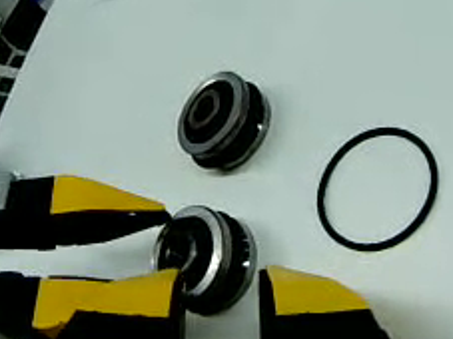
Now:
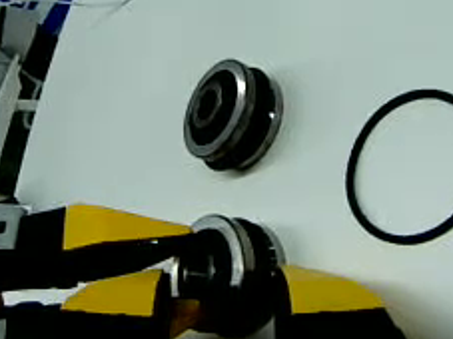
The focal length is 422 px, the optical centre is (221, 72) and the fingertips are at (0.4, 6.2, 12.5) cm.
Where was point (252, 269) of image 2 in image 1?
[229, 257]
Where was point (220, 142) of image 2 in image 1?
[212, 144]
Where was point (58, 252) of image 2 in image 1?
[45, 215]
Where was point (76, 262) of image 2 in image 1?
[61, 225]
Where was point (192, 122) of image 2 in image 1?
[187, 122]
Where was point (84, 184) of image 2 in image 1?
[62, 151]
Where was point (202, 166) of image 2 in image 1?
[190, 161]
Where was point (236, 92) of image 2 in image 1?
[232, 103]
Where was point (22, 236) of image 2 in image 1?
[11, 198]
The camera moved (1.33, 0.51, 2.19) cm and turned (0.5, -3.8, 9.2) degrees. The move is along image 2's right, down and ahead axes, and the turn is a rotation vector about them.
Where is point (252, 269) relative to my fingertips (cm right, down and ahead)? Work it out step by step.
Same point in image 1: (229, 257)
Lens distortion: large, but it mostly cancels out here
With the camera's turn undone = (229, 257) rotated by (-0.5, 3.8, -9.2) degrees = (287, 257)
Shift in x = 287 − 252 = 35 px
Pixels from centre = 287 − 221 = 66 px
Depth = (focal length × move right − pixels from centre × move ahead) / shift = (422 × 1.33 − 66 × 2.19) / 35 = (561.26 − 144.54) / 35 = 416.72 / 35 = 11.9 cm
Right of the camera ≈ 0.9 cm
Down from the camera ≈ 6.0 cm
From the fingertips = (right, down, depth) − fingertips = (0.9, 6.0, 11.9) − (0.4, 6.2, 12.5) = (0.5, -0.2, -0.6) cm
Would closing now pinch that exact spot? yes
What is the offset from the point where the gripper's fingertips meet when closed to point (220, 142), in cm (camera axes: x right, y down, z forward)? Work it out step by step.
Same point in image 1: (212, 144)
Lens distortion: small
With the camera's turn undone = (212, 144) rotated by (-0.5, 3.8, -9.2) degrees = (252, 146)
Shift in x = 252 − 220 = 32 px
Pixels from centre = 252 − 221 = 31 px
Depth = (focal length × move right − pixels from centre × move ahead) / shift = (422 × 1.33 − 31 × 2.19) / 32 = (561.26 − 67.89) / 32 = 493.37 / 32 = 15.4 cm
Right of the camera = (x − centre x) × depth / focal length = (220 − 221) × 15.4 / 422 = 0.0 cm
Down from the camera = (y − centre y) × depth / focal length = (142 − 72) × 15.4 / 422 = 2.6 cm
From the fingertips = (right, down, depth) − fingertips = (0.0, 2.6, 15.4) − (0.4, 6.2, 12.5) = (-0.4, -3.6, 2.9) cm
Would closing now pinch that exact spot? no
